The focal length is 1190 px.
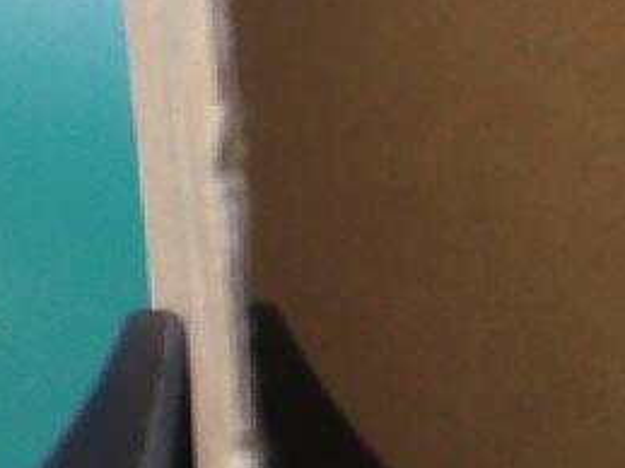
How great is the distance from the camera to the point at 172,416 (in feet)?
0.32

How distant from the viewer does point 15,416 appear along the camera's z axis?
1.490 ft

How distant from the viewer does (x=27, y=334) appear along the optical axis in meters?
0.45

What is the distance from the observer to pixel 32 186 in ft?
1.44

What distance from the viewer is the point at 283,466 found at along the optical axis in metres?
0.09

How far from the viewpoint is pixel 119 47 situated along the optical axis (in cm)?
40.2

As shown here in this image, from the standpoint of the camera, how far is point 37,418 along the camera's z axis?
0.45 meters

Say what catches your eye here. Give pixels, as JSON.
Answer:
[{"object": "box", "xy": [544, 121]}]
